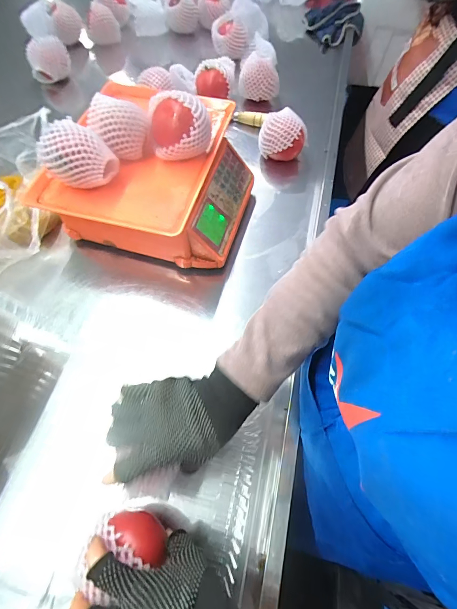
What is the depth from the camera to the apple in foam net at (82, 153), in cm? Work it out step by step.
Edges: (45, 128), (106, 184)
True size across the view ≈ 11.3 cm
Size in the image = √((106 - 45)² + (184 - 128)²) = 83 px
Focal length ≈ 320 px
Depth = focal length × true size / size in the image = 320 × 11.3 / 83 = 43.6 cm
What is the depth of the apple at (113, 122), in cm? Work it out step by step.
Edges: (86, 119), (147, 137)
True size across the view ≈ 9.2 cm
Size in the image = √((147 - 86)² + (137 - 119)²) = 64 px
Depth = focal length × true size / size in the image = 320 × 9.2 / 64 = 46.0 cm
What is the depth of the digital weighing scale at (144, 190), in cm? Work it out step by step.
Edges: (21, 191), (231, 247)
True size across the view ≈ 36.2 cm
Size in the image = √((231 - 21)² + (247 - 191)²) = 217 px
Depth = focal length × true size / size in the image = 320 × 36.2 / 217 = 53.4 cm
